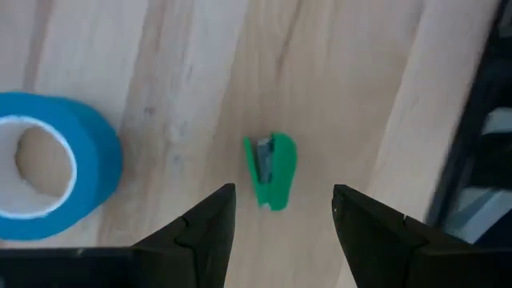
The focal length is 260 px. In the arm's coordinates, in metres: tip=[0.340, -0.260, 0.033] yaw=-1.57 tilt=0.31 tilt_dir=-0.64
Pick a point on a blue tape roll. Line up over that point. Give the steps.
Blue tape roll: pixel (48, 163)
Going straight down, the gripper lands at: (271, 181)
Gap right in the picture ~ -0.110 m
Gap up in the picture ~ 0.009 m
Picture right, in the arm's axes = (cos(yaw), sin(yaw)) = (cos(-1.57), sin(-1.57)) = (0.001, -1.000)
Picture up, in the arm's axes = (-sin(yaw), cos(yaw)) = (1.000, 0.001)
Move = gap right * picture right + gap up * picture up = -0.110 * (0.001, -1.000) + 0.009 * (1.000, 0.001) = (0.009, 0.110) m
Goal = tip + move = (0.340, -0.260) + (0.009, 0.110) = (0.349, -0.150) m
Distance to move = sqrt(0.009**2 + 0.110**2) = 0.110 m
Lined up before the move (within 0.02 m)? 0.110 >= 0.02, so no
